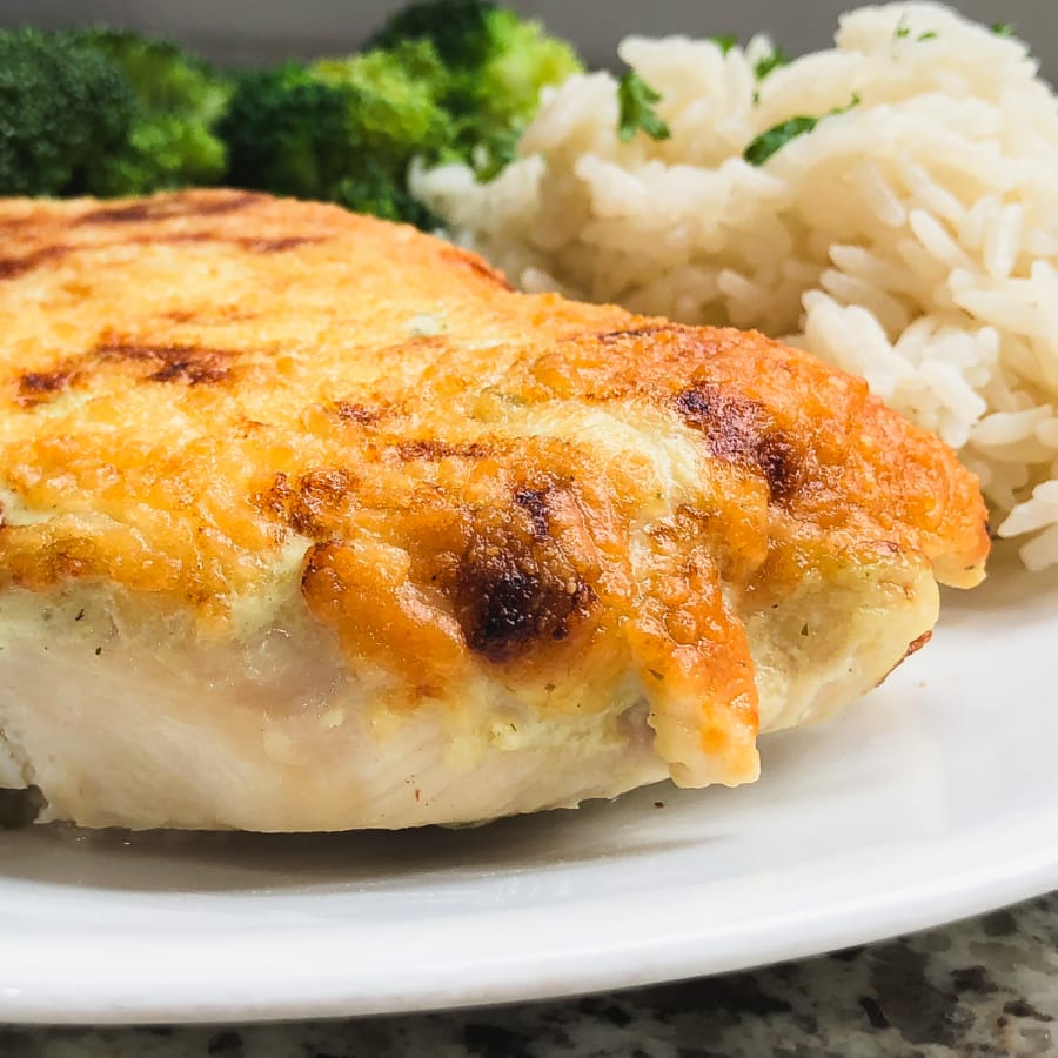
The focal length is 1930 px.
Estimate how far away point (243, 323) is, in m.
0.184
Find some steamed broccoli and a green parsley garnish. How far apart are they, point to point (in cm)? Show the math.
Steamed broccoli: at (340, 129), depth ≈ 29.0 cm
Green parsley garnish: at (787, 134), depth ≈ 23.5 cm
Gap across the image ≈ 6.1 cm
Depth gap = 29.0 − 23.5 = 5.5 cm
Total distance = √(gap across the image² + depth gap²) = √(6.1² + 5.5²) = 8.2 cm
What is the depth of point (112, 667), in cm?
15.6
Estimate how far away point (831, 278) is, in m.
0.222
